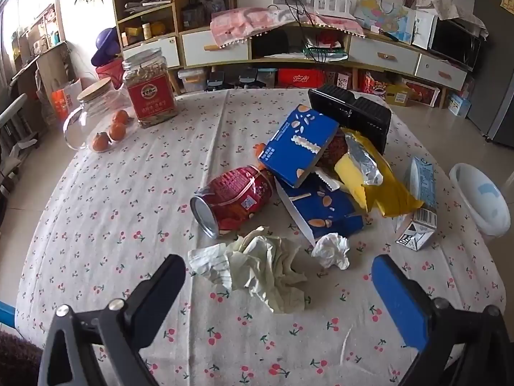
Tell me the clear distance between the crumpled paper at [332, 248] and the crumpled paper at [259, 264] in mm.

13

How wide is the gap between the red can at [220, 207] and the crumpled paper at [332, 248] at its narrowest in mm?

70

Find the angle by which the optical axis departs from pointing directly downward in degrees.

41

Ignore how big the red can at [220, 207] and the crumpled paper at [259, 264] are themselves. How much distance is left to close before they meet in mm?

24

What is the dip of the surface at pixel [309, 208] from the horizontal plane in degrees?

7

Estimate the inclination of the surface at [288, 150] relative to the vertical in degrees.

57

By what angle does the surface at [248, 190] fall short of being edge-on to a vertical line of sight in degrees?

60

